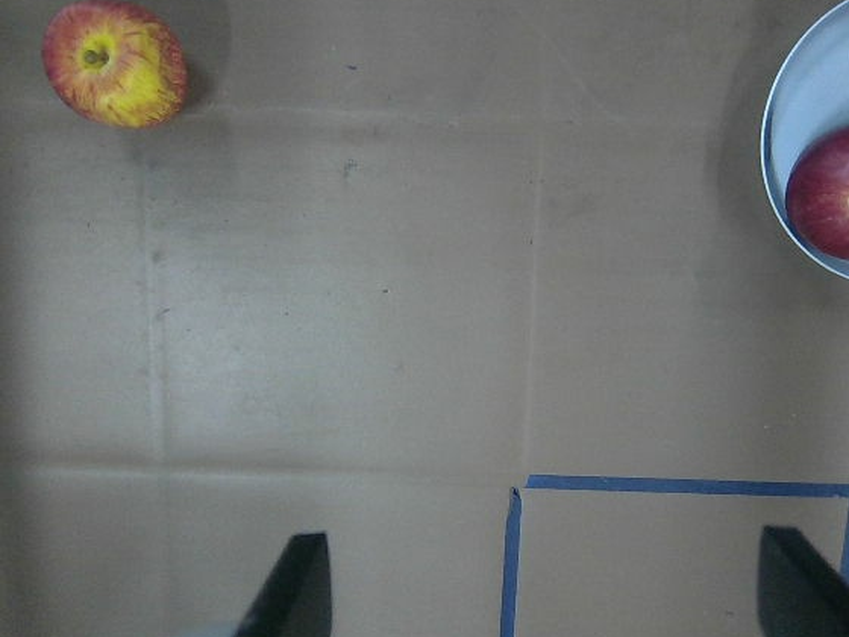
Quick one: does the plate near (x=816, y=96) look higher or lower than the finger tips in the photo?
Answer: higher
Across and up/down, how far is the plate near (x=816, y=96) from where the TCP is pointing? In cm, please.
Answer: 19.2 right, 15.5 up
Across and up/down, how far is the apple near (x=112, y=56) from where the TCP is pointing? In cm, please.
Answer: 21.6 left, 16.5 up
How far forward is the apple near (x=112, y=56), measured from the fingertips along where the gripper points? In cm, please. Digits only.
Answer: 23.5
